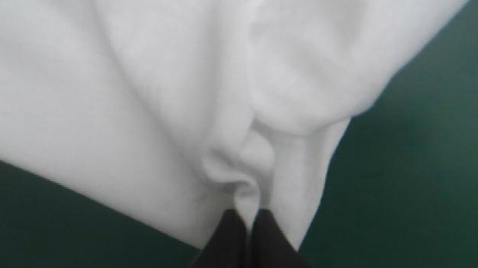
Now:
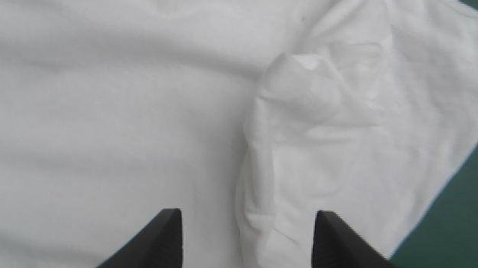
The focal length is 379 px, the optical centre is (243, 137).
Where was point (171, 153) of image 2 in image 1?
out of view
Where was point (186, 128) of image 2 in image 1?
out of view
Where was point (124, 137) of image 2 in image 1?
out of view
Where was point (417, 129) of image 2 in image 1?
out of view
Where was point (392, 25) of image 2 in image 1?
out of view
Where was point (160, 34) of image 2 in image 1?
out of view
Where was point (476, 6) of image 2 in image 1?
out of view
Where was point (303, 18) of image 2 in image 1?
out of view
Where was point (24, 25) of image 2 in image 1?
out of view
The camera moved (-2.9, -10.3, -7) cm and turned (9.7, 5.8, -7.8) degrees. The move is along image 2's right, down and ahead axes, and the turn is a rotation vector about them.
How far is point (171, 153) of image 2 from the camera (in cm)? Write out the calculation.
Same point in image 1: out of view, so can't triangulate
Depth by eye ≈ 20.4 cm
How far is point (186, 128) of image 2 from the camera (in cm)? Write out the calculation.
Same point in image 1: out of view, so can't triangulate
Depth by eye ≈ 20.1 cm
